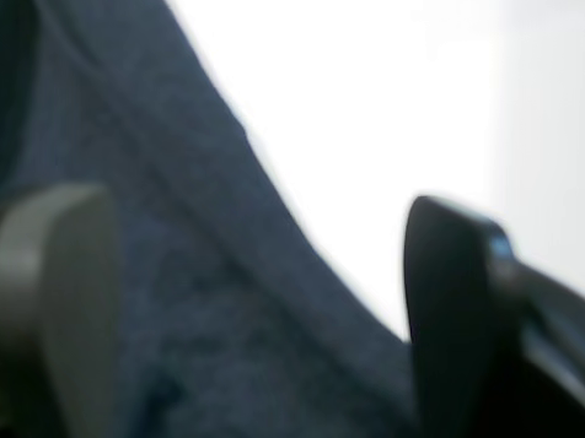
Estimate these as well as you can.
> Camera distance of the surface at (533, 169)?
I'd say 19.4 cm.
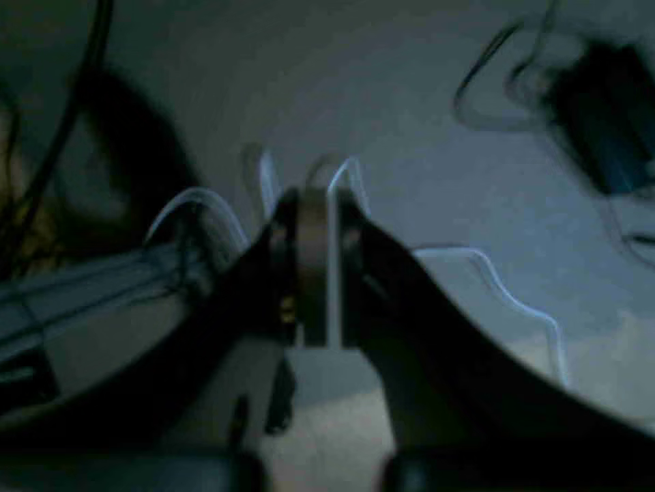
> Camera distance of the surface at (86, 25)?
I'd say 32.0 cm.
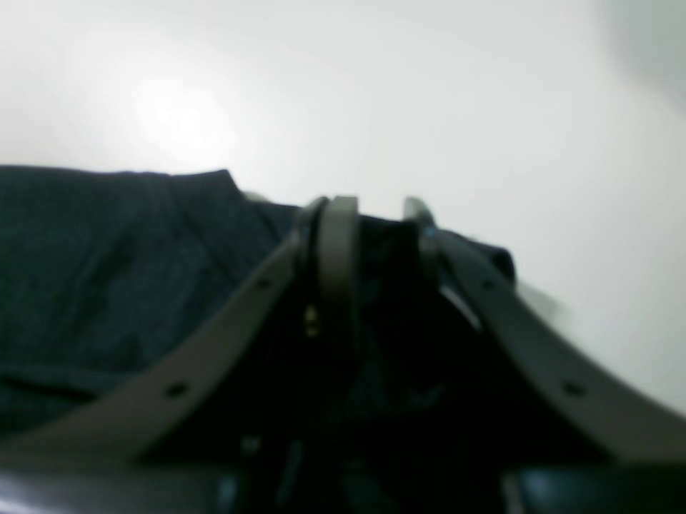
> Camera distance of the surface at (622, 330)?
I'd say 12.9 cm.
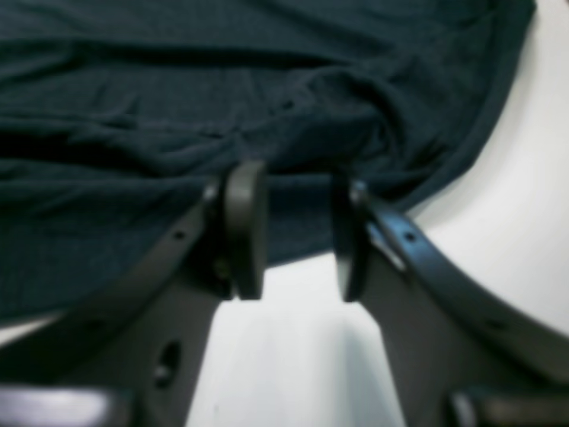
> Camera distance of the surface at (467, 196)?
I'd say 19.3 cm.
